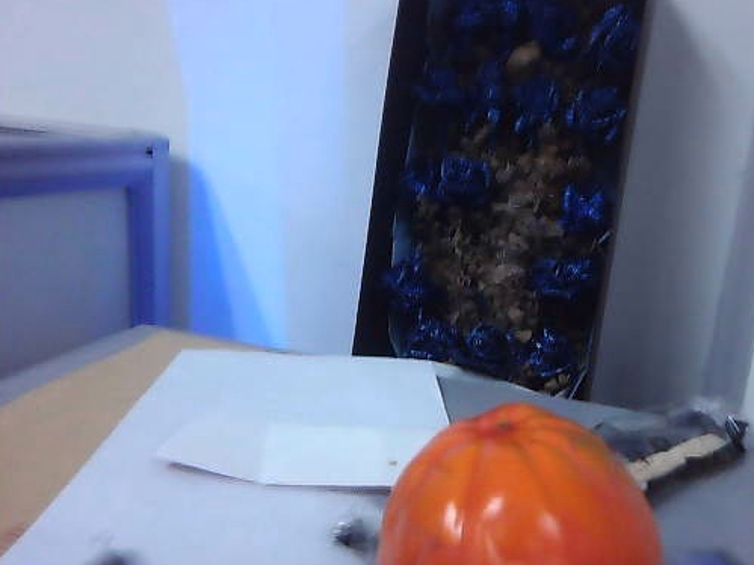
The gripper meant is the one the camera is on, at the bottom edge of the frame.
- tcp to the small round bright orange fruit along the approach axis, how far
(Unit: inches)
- 1.8 in
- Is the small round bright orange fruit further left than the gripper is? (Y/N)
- N
